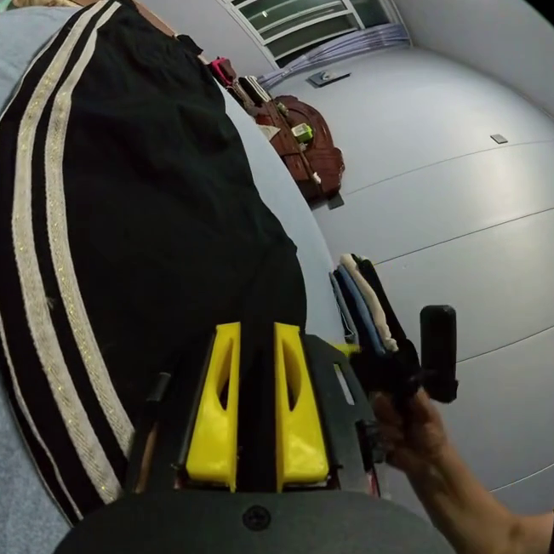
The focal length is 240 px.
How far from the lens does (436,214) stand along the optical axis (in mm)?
1119

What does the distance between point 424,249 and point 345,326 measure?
2.300 feet

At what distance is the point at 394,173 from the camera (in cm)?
133.6

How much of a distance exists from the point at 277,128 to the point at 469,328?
181.3 centimetres

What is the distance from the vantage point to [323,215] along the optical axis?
1451 millimetres

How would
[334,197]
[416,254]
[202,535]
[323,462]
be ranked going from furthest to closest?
[334,197] → [416,254] → [323,462] → [202,535]

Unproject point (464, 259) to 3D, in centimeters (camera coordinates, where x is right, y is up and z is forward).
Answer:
(88.3, 12.8, 96.4)

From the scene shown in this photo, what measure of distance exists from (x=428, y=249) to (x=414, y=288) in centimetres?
22.2

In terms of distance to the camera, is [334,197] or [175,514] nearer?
[175,514]

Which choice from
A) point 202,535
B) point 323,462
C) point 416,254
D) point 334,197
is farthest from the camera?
point 334,197

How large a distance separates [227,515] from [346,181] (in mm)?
1651

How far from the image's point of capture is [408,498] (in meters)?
0.631

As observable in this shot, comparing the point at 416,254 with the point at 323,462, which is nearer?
the point at 323,462

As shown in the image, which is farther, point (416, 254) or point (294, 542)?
point (416, 254)

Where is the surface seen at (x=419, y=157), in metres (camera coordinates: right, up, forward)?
(0.880, 0.785, 1.296)

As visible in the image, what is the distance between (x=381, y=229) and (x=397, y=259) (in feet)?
0.648

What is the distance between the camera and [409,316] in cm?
99.3

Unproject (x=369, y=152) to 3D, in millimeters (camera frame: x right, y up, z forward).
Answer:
(620, 856, 1490)

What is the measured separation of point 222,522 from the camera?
0.108 ft

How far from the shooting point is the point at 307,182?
1.393m

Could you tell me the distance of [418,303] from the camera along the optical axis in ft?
3.287

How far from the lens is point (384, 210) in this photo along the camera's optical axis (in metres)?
1.272

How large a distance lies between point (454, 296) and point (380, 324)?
56.5 centimetres
